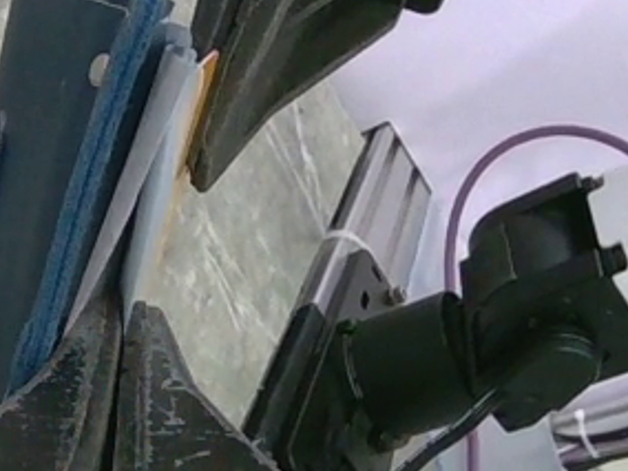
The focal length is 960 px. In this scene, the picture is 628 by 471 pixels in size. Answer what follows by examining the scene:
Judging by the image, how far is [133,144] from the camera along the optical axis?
0.414 ft

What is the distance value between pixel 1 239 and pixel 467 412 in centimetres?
34.2

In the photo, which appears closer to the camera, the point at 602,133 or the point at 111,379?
the point at 111,379

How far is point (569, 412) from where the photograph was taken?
815 millimetres

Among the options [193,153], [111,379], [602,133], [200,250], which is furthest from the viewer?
[602,133]

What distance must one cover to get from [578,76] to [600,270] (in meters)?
0.324

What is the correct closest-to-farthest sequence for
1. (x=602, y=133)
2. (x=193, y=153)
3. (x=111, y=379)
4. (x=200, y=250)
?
1. (x=111, y=379)
2. (x=193, y=153)
3. (x=200, y=250)
4. (x=602, y=133)

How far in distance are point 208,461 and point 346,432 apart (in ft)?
1.235

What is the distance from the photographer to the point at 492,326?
435 millimetres

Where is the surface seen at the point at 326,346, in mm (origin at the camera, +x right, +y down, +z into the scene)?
(4, 55, 486)

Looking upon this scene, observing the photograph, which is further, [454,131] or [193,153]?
[454,131]

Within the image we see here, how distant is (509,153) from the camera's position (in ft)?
2.433

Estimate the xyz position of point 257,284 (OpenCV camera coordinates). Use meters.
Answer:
(-0.029, 0.023, 0.466)

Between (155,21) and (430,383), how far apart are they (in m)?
0.364

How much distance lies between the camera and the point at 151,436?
0.090 m

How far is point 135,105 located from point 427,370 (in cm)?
35.6

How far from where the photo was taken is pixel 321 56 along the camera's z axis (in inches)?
8.97

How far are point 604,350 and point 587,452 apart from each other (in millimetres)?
402

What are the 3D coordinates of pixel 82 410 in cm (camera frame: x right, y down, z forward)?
(-2.4, 1.8, 9.6)

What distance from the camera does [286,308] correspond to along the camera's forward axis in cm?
48.5

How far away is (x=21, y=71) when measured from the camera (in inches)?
5.73

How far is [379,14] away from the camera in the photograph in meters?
0.240
